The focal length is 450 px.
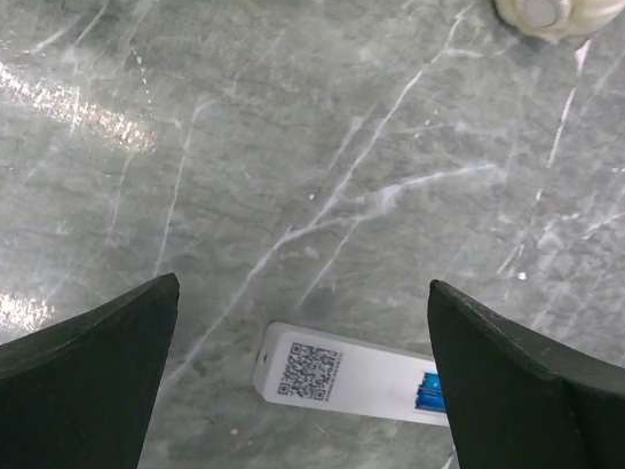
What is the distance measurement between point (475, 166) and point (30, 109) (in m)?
0.236

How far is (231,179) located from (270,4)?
0.088m

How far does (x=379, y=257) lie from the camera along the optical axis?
253 mm

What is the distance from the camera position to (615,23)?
0.321m

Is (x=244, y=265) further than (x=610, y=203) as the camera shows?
No

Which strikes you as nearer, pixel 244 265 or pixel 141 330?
pixel 141 330

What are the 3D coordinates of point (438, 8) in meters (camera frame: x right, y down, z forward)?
(0.074, -0.131, 0.257)

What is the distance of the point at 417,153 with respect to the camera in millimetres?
259

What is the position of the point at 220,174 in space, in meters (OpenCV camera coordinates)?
(-0.044, -0.028, 0.214)

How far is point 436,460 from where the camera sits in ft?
0.926

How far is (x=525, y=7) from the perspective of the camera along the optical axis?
0.806 ft

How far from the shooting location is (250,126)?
0.715ft

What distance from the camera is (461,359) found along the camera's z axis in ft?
0.372

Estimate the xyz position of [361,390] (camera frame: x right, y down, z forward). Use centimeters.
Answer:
(2.5, 8.1, 23.0)

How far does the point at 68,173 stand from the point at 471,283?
0.231m

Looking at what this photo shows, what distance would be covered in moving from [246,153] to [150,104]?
4.8 centimetres

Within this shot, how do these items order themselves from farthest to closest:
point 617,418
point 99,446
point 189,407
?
point 189,407, point 99,446, point 617,418

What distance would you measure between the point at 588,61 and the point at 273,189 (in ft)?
0.836

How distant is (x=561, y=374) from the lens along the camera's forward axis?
73 millimetres

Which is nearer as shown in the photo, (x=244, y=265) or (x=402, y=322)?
(x=244, y=265)

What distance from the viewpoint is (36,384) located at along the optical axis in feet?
0.232

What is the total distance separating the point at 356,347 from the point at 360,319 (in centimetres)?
2.6

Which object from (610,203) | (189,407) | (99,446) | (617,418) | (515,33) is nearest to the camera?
(617,418)
